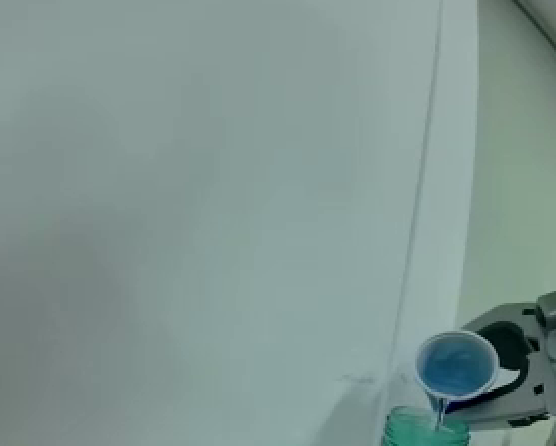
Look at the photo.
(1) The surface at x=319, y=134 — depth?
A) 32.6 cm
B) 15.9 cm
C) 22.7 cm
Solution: A
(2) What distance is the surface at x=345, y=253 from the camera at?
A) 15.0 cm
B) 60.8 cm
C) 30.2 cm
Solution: C
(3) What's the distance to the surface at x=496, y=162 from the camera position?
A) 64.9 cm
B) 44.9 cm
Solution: A
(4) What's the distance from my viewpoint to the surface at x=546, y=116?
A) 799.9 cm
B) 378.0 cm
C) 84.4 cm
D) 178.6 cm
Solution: C
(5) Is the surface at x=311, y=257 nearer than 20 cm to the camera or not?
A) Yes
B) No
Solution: B
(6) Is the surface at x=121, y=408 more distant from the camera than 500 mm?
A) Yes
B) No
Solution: B
